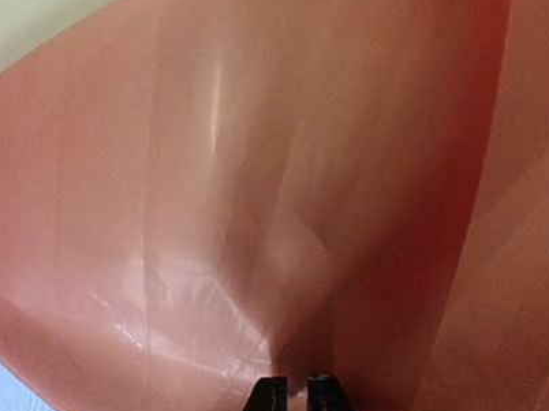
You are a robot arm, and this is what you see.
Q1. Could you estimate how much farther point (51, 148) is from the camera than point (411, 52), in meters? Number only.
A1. 0.031

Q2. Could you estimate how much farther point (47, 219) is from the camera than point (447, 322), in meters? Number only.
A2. 0.026

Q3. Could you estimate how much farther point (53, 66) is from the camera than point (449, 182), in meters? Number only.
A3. 0.021

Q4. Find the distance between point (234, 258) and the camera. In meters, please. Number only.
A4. 0.092

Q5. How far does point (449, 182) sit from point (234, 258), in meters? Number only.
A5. 0.043

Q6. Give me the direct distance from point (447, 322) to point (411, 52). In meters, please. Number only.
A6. 0.049

